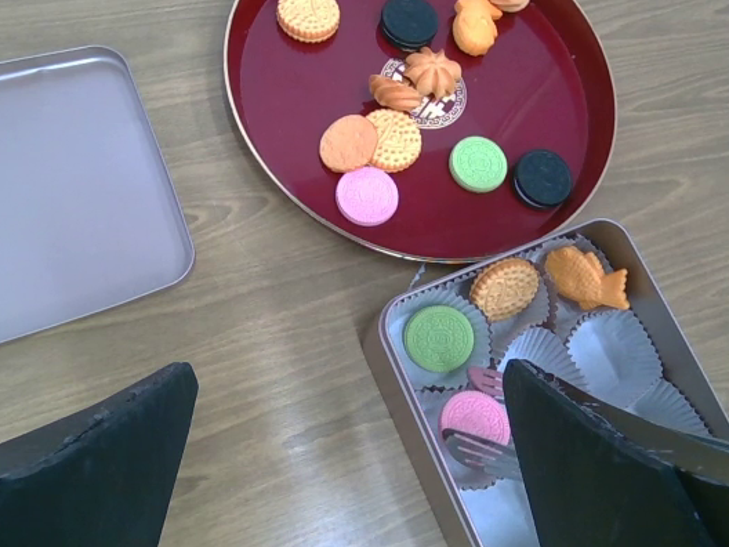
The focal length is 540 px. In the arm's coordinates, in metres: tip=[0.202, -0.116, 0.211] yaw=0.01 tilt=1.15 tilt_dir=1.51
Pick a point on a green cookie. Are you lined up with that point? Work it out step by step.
Green cookie: at (439, 340)
Where the gripper would land if lowered straight down: (302, 422)
Offset right in the picture ≈ 0.088 m
Offset up in the picture ≈ 0.051 m
Picture right, in the arm's axes = (cos(yaw), sin(yaw)) = (cos(0.01), sin(0.01)) = (1.000, 0.010)
Picture up, in the arm's axes = (-sin(yaw), cos(yaw)) = (-0.010, 1.000)
Move = offset right × picture right + offset up × picture up = 0.088 × (1.000, 0.010) + 0.051 × (-0.010, 1.000) = (0.087, 0.052) m
New position = tip + move = (0.202, -0.116) + (0.087, 0.052) = (0.289, -0.064) m
Distance to move = √(0.087² + 0.052²) = 0.101 m
Lined up (within 0.02 m)? 0.101 ≥ 0.02, so no
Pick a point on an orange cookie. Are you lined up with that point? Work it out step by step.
Orange cookie: at (347, 144)
Where the gripper would land if lowered straight down: (302, 422)
Offset right in the picture ≈ 0.027 m
Offset up in the picture ≈ 0.190 m
Picture right, in the arm's axes = (cos(yaw), sin(yaw)) = (cos(0.01), sin(0.01)) = (1.000, 0.010)
Picture up, in the arm's axes = (-sin(yaw), cos(yaw)) = (-0.010, 1.000)
Move = offset right × picture right + offset up × picture up = 0.027 × (1.000, 0.010) + 0.190 × (-0.010, 1.000) = (0.025, 0.190) m
New position = tip + move = (0.202, -0.116) + (0.025, 0.190) = (0.227, 0.074) m
Distance to move = √(0.025² + 0.190²) = 0.192 m
Lined up (within 0.02 m)? 0.192 ≥ 0.02, so no
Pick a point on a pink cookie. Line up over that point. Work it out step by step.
Pink cookie: at (366, 189)
Where the gripper would land if lowered straight down: (302, 422)
Offset right in the picture ≈ 0.042 m
Offset up in the picture ≈ 0.159 m
Picture right, in the arm's axes = (cos(yaw), sin(yaw)) = (cos(0.01), sin(0.01)) = (1.000, 0.010)
Picture up, in the arm's axes = (-sin(yaw), cos(yaw)) = (-0.010, 1.000)
Move = offset right × picture right + offset up × picture up = 0.042 × (1.000, 0.010) + 0.159 × (-0.010, 1.000) = (0.040, 0.159) m
New position = tip + move = (0.202, -0.116) + (0.040, 0.159) = (0.242, 0.043) m
Distance to move = √(0.040² + 0.159²) = 0.164 m
Already lined up (within 0.02 m)? 0.164 ≥ 0.02, so no
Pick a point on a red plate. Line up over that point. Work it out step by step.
Red plate: at (540, 89)
Where the gripper would land if lowered straight down: (302, 422)
Offset right in the picture ≈ 0.188 m
Offset up in the picture ≈ 0.263 m
Picture right, in the arm's axes = (cos(yaw), sin(yaw)) = (cos(0.01), sin(0.01)) = (1.000, 0.010)
Picture up, in the arm's axes = (-sin(yaw), cos(yaw)) = (-0.010, 1.000)
Move = offset right × picture right + offset up × picture up = 0.188 × (1.000, 0.010) + 0.263 × (-0.010, 1.000) = (0.185, 0.265) m
New position = tip + move = (0.202, -0.116) + (0.185, 0.265) = (0.387, 0.149) m
Distance to move = √(0.185² + 0.265²) = 0.323 m
Already lined up (within 0.02 m)? 0.323 ≥ 0.02, so no
